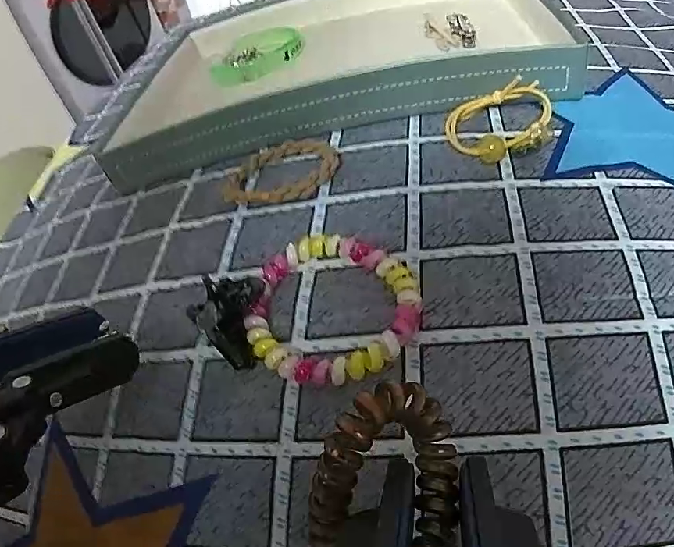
I'm checking: the spot at pixel (462, 337) further than 30 cm from the camera? Yes or no?

no

I'm checking: the spot at pixel (201, 177) further than 41 cm from the camera? Yes or no?

no

I'm checking: the spot at pixel (255, 439) further than 7 cm from the camera? Yes or no?

yes

I'm checking: the spot at pixel (502, 456) further than 28 cm from the camera? Yes or no?

no

I'm checking: the spot at pixel (385, 101) further than 17 cm from the camera? Yes or no?

yes

